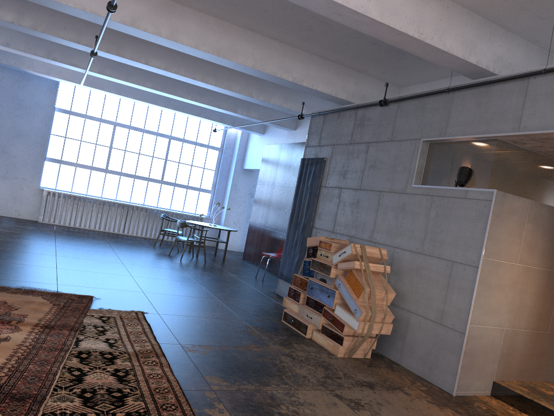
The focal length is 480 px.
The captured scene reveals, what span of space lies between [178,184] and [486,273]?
35.5 ft

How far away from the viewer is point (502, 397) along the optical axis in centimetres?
502

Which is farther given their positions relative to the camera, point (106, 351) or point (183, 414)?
point (106, 351)

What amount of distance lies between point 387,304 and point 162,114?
34.2 feet

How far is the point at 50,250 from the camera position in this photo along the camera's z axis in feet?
28.2

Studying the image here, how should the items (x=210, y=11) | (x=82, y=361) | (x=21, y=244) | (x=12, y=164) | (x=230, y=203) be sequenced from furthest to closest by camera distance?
(x=230, y=203)
(x=12, y=164)
(x=21, y=244)
(x=210, y=11)
(x=82, y=361)

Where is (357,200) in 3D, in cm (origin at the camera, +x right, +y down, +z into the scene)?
(87, -27, 699)

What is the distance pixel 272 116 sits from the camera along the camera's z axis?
37.1 ft

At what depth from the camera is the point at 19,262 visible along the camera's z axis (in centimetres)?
712

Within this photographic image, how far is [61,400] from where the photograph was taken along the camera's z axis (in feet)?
10.3

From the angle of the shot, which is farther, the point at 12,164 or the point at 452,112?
the point at 12,164

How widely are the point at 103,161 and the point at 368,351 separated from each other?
10.2m

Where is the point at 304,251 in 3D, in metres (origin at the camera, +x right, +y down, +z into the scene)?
(0.12, 0.56, 8.05)

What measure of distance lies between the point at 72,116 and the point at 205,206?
14.4 feet

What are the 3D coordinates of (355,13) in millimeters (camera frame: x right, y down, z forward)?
(546, -1926, 4501)

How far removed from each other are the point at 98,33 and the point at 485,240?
261 inches

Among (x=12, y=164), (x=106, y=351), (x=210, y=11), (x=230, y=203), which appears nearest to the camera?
(x=106, y=351)

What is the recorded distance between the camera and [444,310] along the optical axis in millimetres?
5193

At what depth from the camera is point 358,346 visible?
17.8 feet

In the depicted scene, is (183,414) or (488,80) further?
(488,80)

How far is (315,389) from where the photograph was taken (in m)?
4.30

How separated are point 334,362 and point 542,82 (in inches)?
139

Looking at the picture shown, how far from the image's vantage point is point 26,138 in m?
12.2
